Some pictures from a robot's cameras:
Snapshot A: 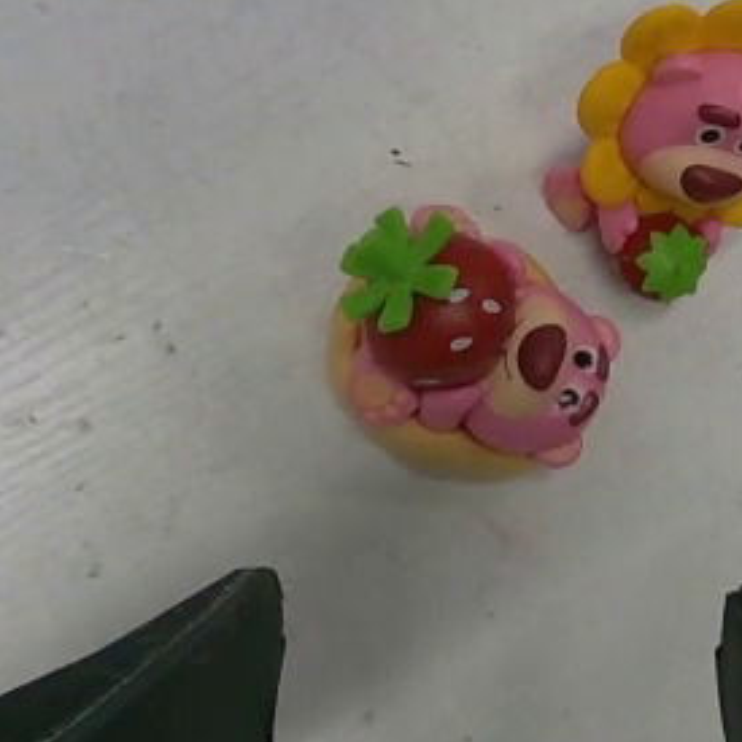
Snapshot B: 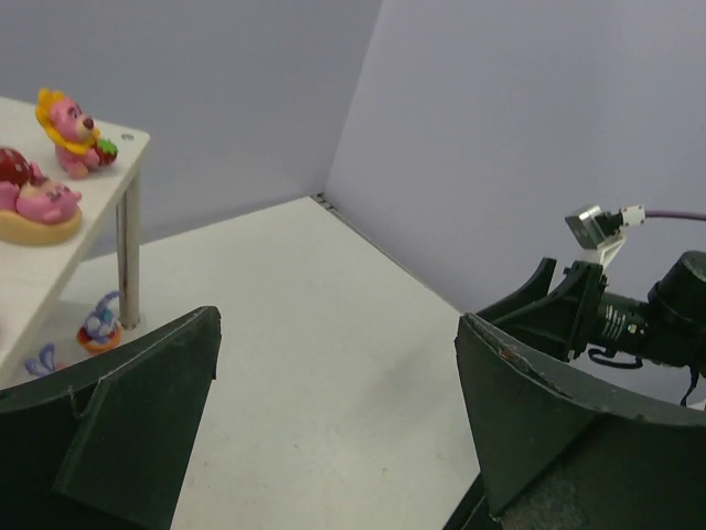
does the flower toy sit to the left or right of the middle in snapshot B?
left

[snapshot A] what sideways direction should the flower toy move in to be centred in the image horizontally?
left

